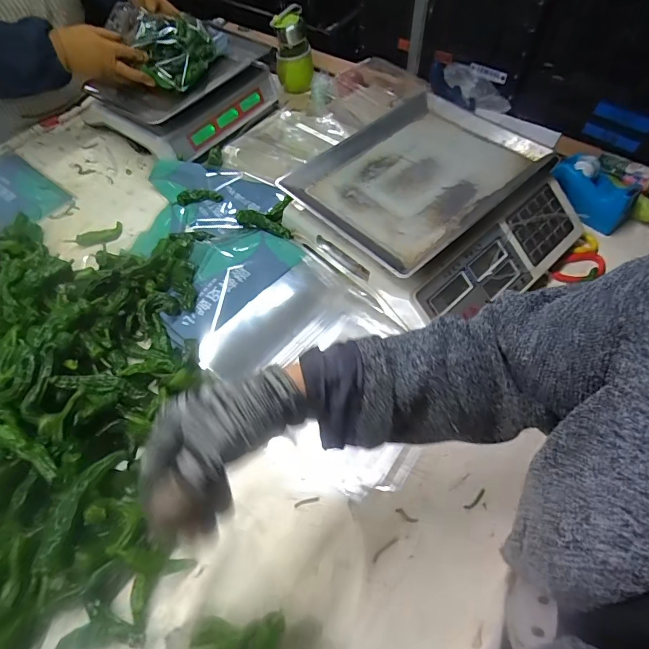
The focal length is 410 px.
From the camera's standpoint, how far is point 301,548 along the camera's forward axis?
0.464 m

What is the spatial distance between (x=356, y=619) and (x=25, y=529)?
0.368 meters

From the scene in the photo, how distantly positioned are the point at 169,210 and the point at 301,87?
44.0 centimetres

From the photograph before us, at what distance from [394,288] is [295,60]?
2.012 feet

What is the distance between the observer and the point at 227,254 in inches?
24.80

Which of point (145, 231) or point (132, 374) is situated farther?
point (145, 231)

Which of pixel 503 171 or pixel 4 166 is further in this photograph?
pixel 4 166

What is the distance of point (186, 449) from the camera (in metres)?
0.255

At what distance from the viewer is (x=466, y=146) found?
650mm

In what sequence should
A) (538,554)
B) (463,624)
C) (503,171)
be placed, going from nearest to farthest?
(538,554) < (463,624) < (503,171)

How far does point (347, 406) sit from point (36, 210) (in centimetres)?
78.0

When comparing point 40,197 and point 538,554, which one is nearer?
point 538,554

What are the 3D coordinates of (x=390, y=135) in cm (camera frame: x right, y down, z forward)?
(10.8, -30.8, 66.8)

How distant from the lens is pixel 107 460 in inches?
18.46

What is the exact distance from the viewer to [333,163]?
25.25 inches

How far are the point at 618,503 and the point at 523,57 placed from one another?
878 millimetres

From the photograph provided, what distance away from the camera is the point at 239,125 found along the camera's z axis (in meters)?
0.843

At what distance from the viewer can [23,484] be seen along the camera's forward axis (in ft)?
1.509

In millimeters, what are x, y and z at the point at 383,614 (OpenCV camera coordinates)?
(62, 304, 429)

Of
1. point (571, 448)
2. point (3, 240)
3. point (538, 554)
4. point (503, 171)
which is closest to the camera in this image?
point (571, 448)

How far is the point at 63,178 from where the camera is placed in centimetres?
81.3

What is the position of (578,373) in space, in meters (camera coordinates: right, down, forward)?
(0.166, 0.032, 0.266)

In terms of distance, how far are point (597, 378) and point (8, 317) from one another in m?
0.695
